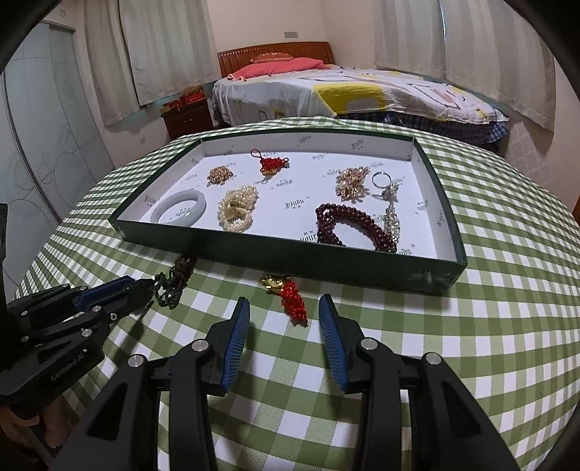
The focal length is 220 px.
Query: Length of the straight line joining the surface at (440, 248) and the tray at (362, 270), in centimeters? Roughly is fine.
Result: 7 cm.
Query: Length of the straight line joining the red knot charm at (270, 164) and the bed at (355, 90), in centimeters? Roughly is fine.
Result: 42 cm.
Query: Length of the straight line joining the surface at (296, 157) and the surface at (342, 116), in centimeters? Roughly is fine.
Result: 32 cm.
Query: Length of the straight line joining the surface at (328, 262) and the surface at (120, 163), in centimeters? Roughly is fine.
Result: 283 cm.
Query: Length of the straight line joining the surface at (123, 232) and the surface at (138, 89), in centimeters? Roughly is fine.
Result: 234 cm.
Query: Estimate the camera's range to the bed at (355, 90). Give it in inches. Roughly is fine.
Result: 18 in.
